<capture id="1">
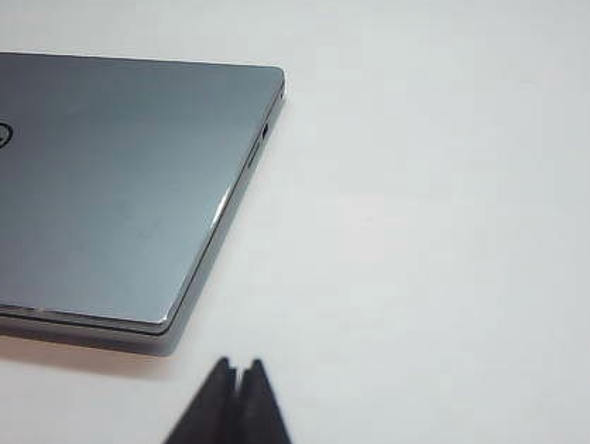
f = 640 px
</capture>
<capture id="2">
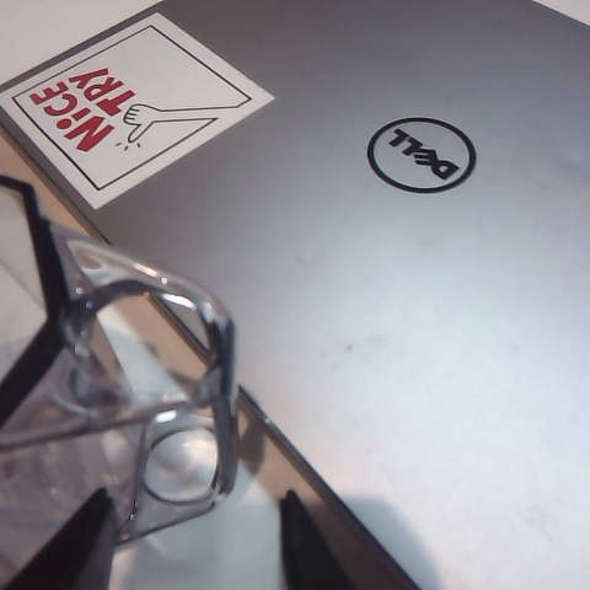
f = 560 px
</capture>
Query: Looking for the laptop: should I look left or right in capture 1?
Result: left
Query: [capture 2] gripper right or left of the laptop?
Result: left
